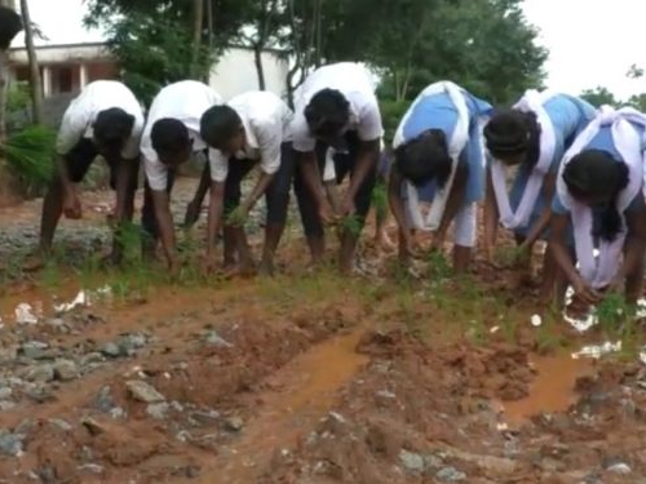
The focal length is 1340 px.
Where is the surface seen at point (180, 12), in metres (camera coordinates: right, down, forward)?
(-2.32, -3.73, 21.82)

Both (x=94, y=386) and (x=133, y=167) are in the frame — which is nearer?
(x=94, y=386)

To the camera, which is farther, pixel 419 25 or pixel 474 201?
pixel 419 25

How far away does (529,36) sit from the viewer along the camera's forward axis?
39.3 m

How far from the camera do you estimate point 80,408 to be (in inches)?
181

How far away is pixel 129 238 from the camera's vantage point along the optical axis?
25.8ft

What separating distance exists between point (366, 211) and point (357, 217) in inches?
9.6

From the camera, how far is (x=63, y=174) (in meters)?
7.87

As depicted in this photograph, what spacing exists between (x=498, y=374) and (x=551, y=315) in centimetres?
125

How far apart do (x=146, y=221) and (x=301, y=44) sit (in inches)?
733

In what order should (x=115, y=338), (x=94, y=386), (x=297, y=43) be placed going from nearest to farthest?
(x=94, y=386) → (x=115, y=338) → (x=297, y=43)

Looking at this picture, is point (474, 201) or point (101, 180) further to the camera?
point (101, 180)

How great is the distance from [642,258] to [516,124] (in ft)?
3.11

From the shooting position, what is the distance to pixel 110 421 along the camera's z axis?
4479 mm

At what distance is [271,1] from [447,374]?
2038 cm

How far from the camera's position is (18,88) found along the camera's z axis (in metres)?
21.6

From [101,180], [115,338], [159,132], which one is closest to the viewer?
[115,338]

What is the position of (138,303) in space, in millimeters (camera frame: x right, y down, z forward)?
(-960, 323, 7015)

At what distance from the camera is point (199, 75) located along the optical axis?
18918mm

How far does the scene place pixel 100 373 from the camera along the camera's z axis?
525cm

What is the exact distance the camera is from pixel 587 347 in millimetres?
6178

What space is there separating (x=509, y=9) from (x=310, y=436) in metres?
38.1

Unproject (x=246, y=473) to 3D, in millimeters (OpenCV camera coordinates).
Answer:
(-233, 701, 4070)
